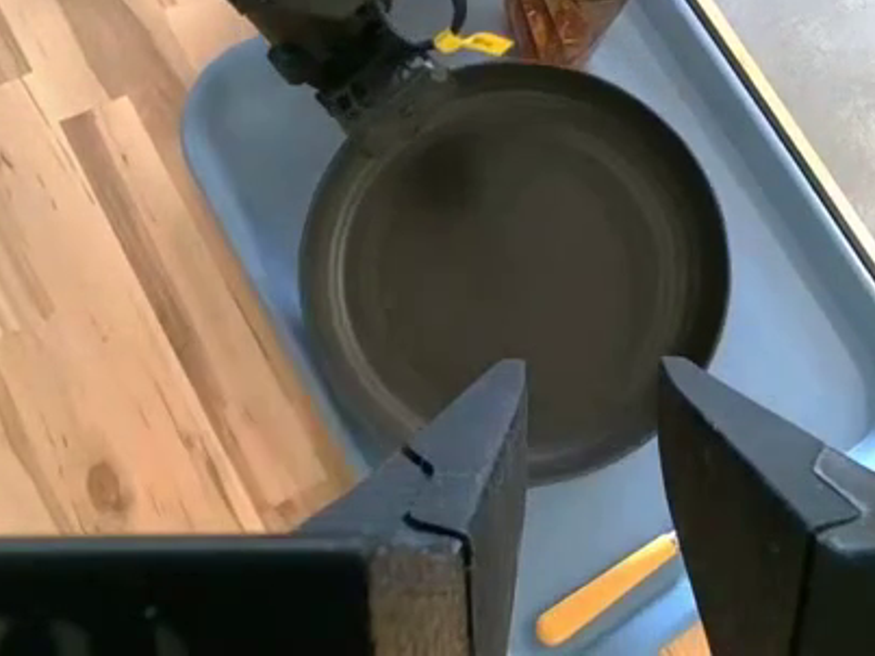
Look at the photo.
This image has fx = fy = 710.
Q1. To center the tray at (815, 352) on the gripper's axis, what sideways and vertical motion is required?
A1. right 7.2 inches, down 6.6 inches

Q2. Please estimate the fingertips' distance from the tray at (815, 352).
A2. 16.5 inches

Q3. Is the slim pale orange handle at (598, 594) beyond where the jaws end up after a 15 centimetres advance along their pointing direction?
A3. yes

